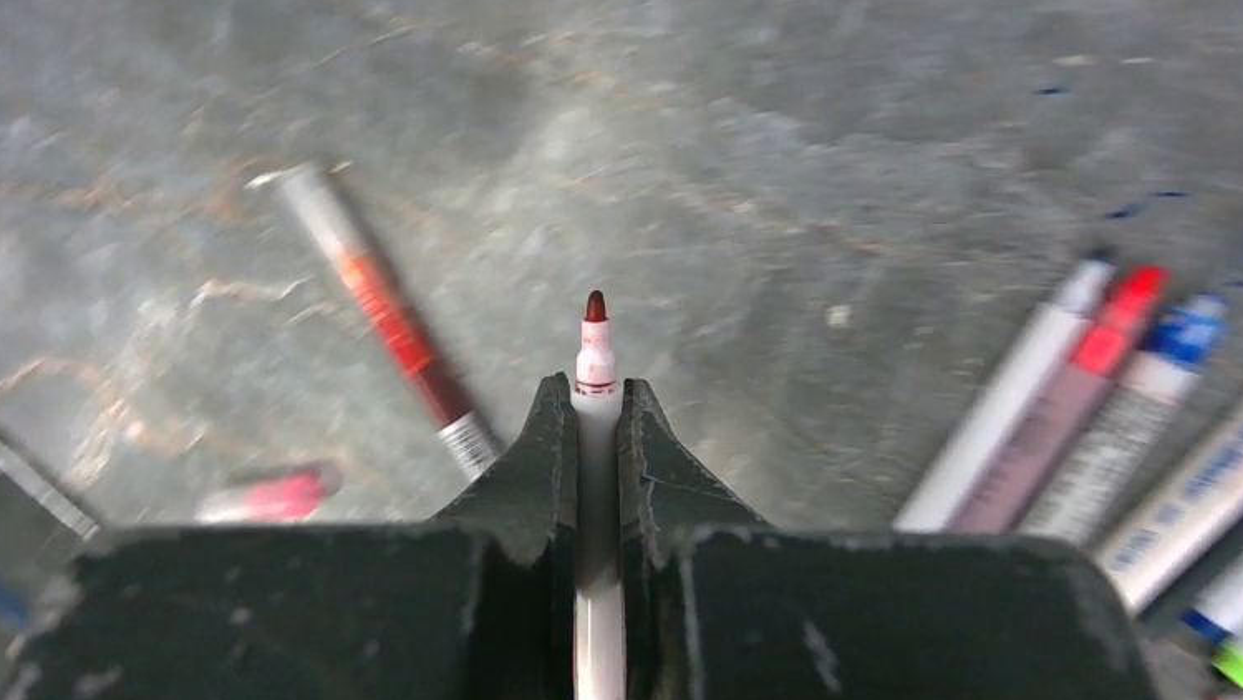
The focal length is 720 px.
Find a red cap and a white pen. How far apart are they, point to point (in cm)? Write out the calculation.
Red cap: at (1109, 339), depth ≈ 15.9 cm
White pen: at (1056, 325), depth ≈ 16.2 cm
Difference across the image ≈ 1.0 cm
Depth difference = 16.2 - 15.9 = 0.3 cm
Straight-line distance = √(difference across the image² + depth difference²) = √(1.0² + 0.3²) = 1.0 cm
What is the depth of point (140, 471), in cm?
24.9
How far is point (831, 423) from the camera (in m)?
0.185
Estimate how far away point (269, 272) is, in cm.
21.7
